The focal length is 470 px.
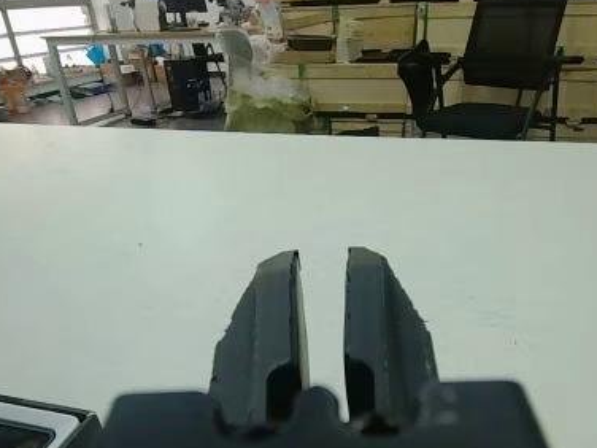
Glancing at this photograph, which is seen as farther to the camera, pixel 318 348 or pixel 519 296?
pixel 519 296

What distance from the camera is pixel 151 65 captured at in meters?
4.88

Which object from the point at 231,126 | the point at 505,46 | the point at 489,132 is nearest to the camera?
the point at 489,132

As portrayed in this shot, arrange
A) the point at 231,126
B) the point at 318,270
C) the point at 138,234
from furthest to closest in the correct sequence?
1. the point at 231,126
2. the point at 138,234
3. the point at 318,270

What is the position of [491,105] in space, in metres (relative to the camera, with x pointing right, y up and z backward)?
(0.985, 0.600, -2.435)

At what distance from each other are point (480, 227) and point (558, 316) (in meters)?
0.12

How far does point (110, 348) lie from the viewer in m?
0.27

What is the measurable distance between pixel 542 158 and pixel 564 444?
16.53 inches

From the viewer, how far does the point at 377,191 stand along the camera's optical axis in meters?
0.47

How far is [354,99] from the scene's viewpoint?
293.2 centimetres

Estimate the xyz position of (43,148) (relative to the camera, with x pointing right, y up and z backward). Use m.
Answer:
(-0.352, 0.102, -0.695)

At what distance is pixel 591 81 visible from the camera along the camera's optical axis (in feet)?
8.38

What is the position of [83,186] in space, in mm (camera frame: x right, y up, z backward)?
(-234, 39, -539)

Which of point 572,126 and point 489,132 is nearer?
point 489,132

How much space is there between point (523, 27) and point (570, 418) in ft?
8.42

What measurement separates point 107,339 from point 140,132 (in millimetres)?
532

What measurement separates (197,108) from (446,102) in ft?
8.90

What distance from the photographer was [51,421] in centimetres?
19.0

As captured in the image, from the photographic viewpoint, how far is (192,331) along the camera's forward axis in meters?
0.28

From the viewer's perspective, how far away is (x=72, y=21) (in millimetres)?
5173

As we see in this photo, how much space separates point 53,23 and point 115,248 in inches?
215.93

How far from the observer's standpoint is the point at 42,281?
1.136 feet

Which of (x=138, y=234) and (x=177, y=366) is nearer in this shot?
(x=177, y=366)
